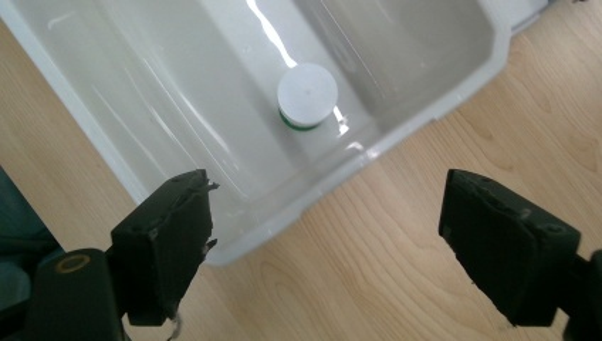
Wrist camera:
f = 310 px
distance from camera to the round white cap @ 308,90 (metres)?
0.202 m
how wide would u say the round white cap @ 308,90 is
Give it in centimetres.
3.9 cm
